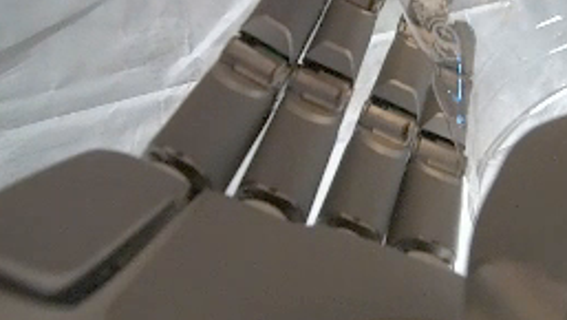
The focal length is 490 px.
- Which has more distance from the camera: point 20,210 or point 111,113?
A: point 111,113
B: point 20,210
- A
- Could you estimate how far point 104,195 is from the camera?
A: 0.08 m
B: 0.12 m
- A
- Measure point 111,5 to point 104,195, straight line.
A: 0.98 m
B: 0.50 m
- B
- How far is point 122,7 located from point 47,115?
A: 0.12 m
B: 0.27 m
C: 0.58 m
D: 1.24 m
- A
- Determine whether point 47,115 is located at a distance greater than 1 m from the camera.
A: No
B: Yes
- A
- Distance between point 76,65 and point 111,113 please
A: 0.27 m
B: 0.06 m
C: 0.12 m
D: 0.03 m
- B
